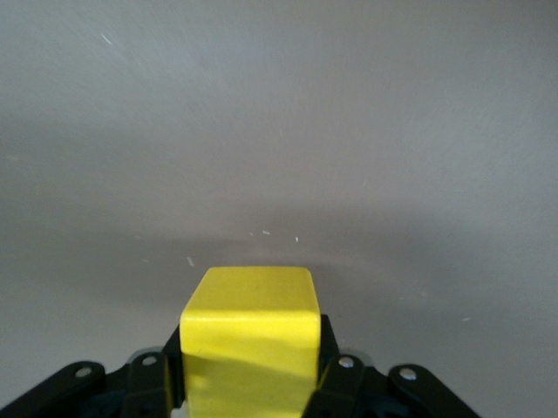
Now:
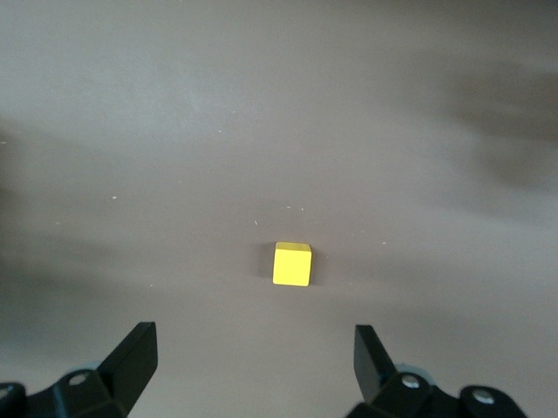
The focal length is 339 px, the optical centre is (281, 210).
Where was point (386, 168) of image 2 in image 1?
[496, 158]
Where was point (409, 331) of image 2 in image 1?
out of view
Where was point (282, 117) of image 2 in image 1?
[263, 12]
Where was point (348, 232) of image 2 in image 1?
[392, 294]
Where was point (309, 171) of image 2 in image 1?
[319, 151]
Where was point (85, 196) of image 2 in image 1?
out of view
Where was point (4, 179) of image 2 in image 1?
out of view
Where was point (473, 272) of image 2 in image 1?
out of view
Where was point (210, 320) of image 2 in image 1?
out of view
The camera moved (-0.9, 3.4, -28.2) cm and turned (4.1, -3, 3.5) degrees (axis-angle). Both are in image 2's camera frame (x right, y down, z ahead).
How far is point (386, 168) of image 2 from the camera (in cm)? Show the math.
In image 1: (496, 158)
Lens distortion: small
With the camera's turn undone = (496, 158) rotated by (-4.1, 3, -3.5) degrees = (516, 167)
Disparity in x = 516 - 386 = 130 px
Pixels from centre = 516 - 281 = 235 px
Depth = (focal length * move right - pixels from centre * move ahead) / disparity = (339 * (-0.9) - 235 * (-28.2)) / 130 = (-305.1 - (-6627)) / 130 = 6321.9 / 130 = 48.6 cm
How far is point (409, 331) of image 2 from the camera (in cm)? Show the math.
In image 1: out of view, so can't triangulate
Estimated depth ≈ 51.4 cm
